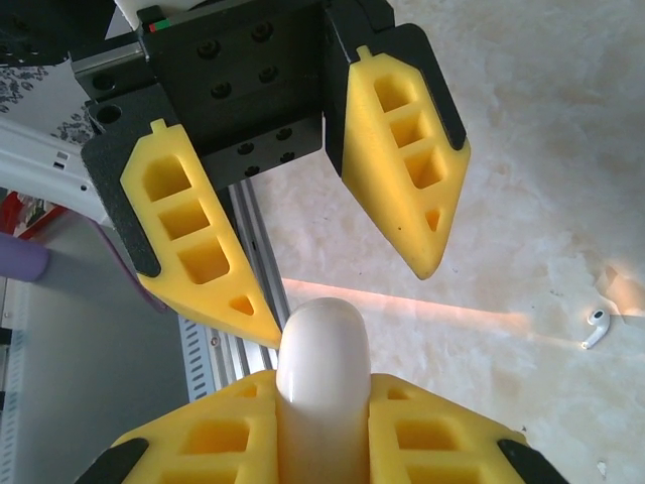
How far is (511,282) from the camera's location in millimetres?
345

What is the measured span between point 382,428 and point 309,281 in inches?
14.77

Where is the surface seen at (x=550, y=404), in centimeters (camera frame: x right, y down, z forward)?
(17.5, 12.2, 30.1)

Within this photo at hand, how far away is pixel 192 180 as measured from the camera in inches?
3.98

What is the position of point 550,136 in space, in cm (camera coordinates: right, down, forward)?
(21.7, -10.4, 37.4)

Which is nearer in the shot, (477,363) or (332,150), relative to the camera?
(332,150)

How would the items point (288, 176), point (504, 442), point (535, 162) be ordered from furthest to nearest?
point (288, 176) → point (535, 162) → point (504, 442)

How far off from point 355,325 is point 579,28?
1.531 ft

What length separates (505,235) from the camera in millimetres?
362

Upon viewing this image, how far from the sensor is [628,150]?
1.110 ft

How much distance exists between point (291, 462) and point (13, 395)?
766 mm

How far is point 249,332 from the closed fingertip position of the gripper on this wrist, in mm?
24

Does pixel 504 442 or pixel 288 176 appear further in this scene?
pixel 288 176

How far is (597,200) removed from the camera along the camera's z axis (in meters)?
0.336

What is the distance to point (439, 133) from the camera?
11.2 cm

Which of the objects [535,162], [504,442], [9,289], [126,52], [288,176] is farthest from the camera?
[9,289]

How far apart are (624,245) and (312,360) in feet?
1.116

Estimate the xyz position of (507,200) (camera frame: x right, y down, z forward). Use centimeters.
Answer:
(17.4, -4.3, 37.2)

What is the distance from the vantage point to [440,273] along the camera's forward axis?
0.377 m

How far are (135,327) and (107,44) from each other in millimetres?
516

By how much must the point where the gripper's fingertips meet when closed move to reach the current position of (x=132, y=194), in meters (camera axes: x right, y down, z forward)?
(-0.048, -0.048, 0.005)

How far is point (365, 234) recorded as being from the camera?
431 millimetres

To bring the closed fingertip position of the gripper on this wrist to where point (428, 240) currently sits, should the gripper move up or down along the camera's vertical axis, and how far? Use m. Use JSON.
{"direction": "up", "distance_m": 0.037}

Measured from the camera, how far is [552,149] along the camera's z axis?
0.368 m

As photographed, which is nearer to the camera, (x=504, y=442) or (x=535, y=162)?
(x=504, y=442)

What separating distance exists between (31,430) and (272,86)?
0.685 metres

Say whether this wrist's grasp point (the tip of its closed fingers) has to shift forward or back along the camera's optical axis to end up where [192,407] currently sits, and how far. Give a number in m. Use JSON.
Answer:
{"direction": "back", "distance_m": 0.019}
